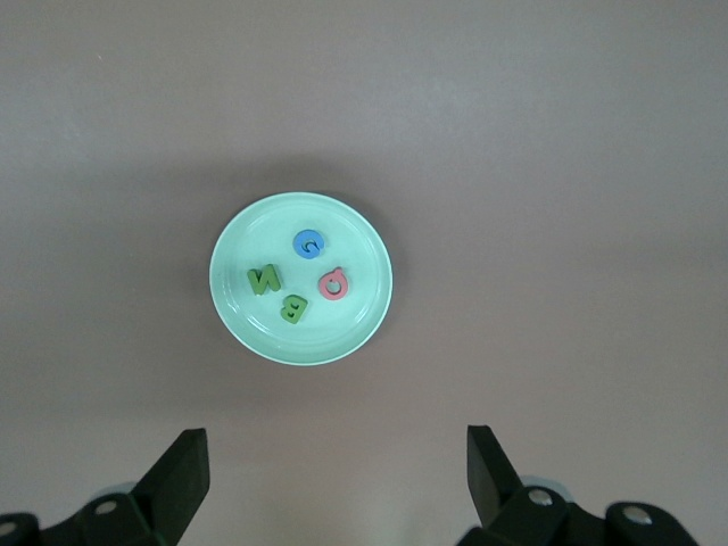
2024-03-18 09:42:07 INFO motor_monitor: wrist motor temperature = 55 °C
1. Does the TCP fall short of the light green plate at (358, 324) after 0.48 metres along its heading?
No.
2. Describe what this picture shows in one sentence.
A light green round plate with four small colourful letter-shaped pieces on it sits on a plain greyish surface, with dark gripper parts visible at the bottom corners.
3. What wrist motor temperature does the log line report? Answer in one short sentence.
The log reports a wrist motor temperature of 55 °C.
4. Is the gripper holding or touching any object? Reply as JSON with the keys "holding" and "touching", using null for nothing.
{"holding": null, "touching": null}
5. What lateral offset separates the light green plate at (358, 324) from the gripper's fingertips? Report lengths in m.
0.005 right
